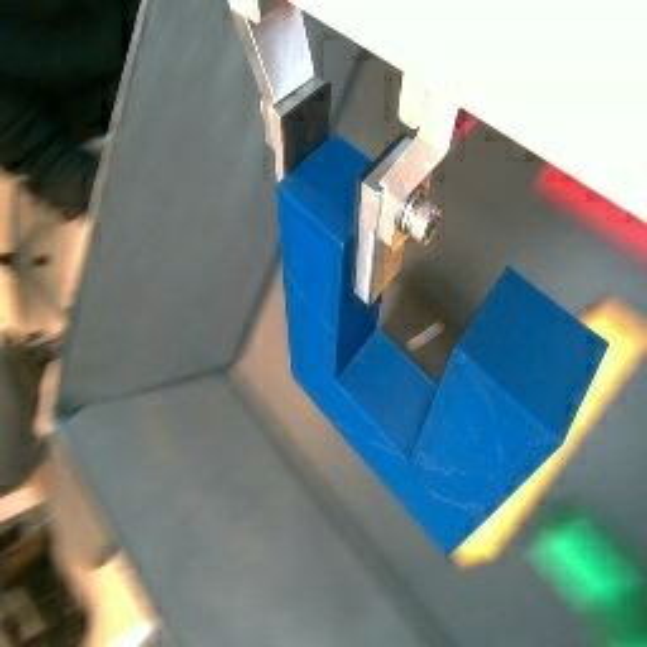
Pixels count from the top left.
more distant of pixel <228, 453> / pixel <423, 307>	pixel <228, 453>
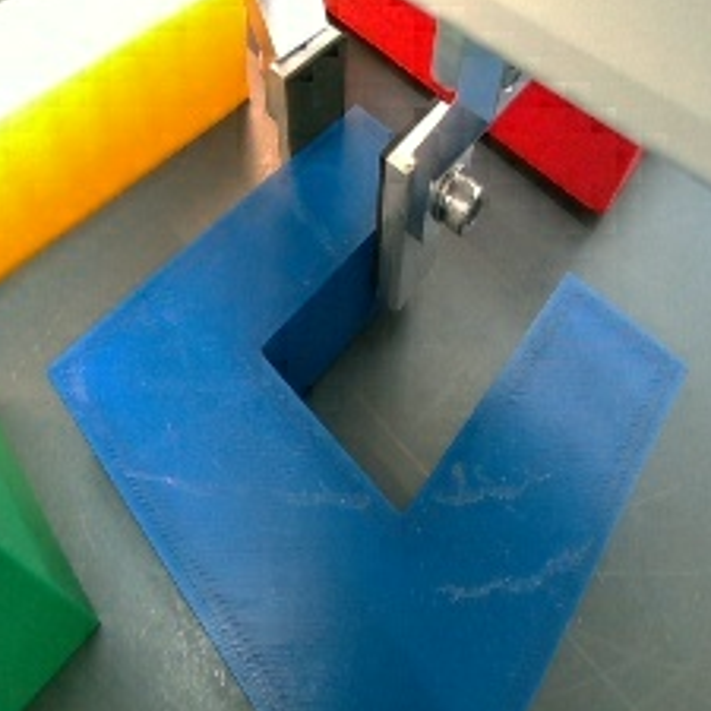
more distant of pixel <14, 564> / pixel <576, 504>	pixel <576, 504>
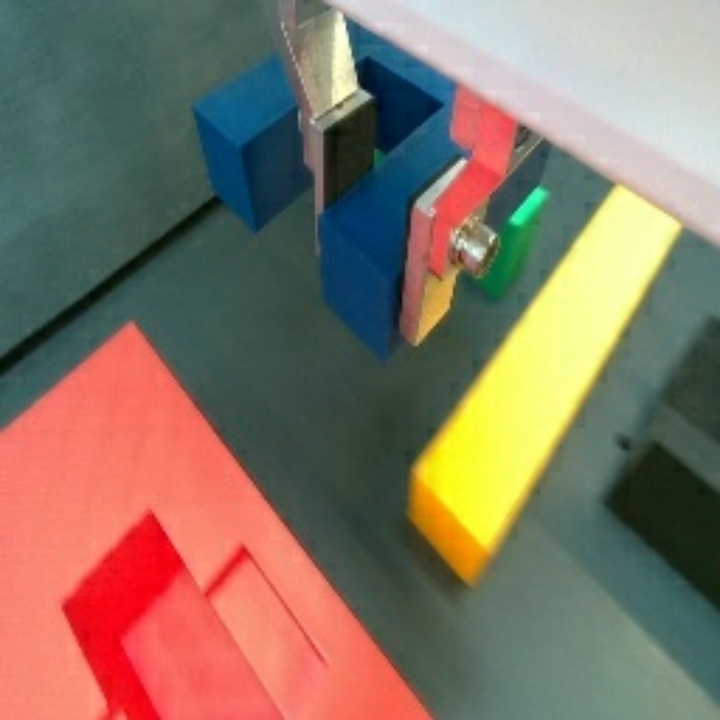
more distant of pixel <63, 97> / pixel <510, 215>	pixel <63, 97>
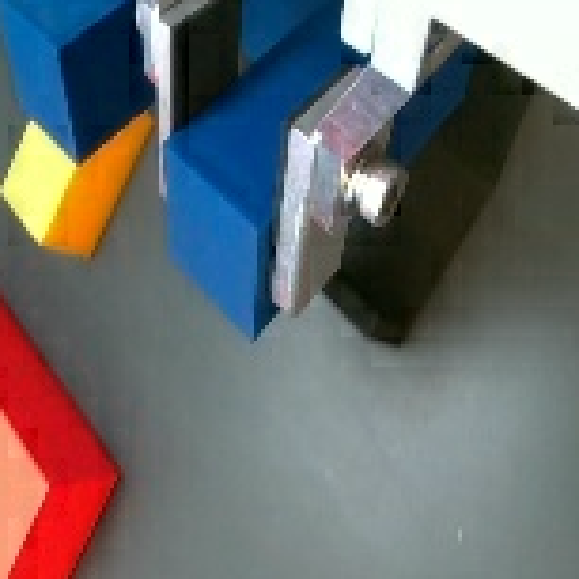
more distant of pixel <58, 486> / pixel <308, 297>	pixel <58, 486>
